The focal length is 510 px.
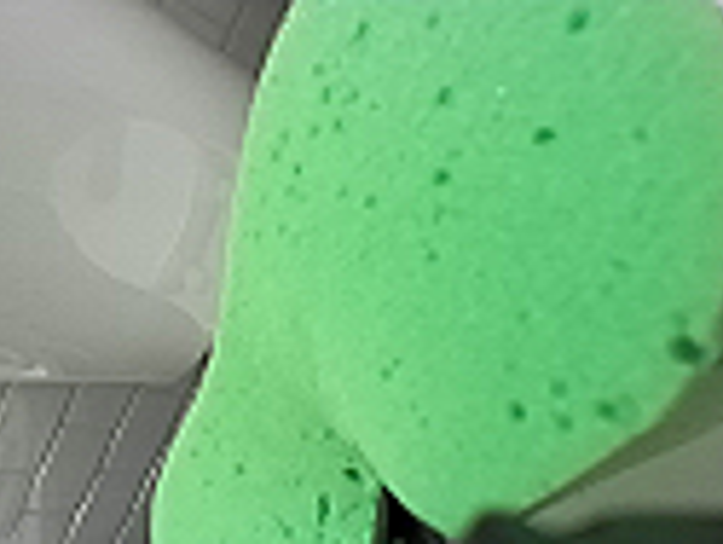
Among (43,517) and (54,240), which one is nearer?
(54,240)

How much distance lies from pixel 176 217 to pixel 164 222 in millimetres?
11

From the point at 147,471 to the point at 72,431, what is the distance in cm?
14.5

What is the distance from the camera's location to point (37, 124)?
36.3cm

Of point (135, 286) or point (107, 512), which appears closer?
point (135, 286)

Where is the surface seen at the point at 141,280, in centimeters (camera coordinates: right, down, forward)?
(-19.9, 0.8, 44.7)

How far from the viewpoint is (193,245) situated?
459mm

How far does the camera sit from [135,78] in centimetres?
39.8

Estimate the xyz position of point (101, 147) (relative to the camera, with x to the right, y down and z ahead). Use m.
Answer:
(-0.209, -0.100, 0.394)

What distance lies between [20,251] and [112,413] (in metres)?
0.382

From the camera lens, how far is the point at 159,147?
0.419 m

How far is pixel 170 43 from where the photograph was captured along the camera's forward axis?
41.7cm

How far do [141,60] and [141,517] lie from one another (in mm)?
720

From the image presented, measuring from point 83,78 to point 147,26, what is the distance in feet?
0.234

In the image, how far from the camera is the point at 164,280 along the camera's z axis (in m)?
0.457

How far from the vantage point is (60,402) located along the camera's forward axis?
64.5cm

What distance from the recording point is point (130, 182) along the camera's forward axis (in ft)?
1.357

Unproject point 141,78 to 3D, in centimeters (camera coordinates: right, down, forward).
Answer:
(-17.8, -15.7, 40.0)

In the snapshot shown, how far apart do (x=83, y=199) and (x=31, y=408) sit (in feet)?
1.269

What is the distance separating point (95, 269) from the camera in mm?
421

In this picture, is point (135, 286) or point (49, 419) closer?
point (135, 286)
